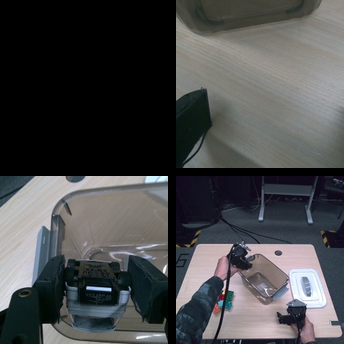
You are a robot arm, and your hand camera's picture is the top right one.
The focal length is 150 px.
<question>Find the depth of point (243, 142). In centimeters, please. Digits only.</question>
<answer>9.4</answer>
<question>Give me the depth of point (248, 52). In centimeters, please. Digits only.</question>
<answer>12.4</answer>
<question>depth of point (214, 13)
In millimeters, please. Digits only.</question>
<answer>137</answer>
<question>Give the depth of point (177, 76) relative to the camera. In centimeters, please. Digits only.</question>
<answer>11.8</answer>
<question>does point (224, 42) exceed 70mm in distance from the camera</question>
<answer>yes</answer>
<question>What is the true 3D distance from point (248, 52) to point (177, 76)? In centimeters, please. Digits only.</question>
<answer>5.7</answer>
